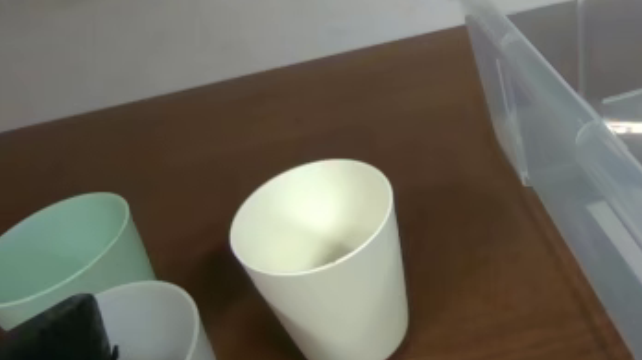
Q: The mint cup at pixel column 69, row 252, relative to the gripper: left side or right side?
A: left
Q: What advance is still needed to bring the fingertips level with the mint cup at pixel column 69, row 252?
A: ~19.0 centimetres
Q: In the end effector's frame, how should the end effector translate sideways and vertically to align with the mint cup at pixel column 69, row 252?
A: 18.2 centimetres left, 14.1 centimetres down
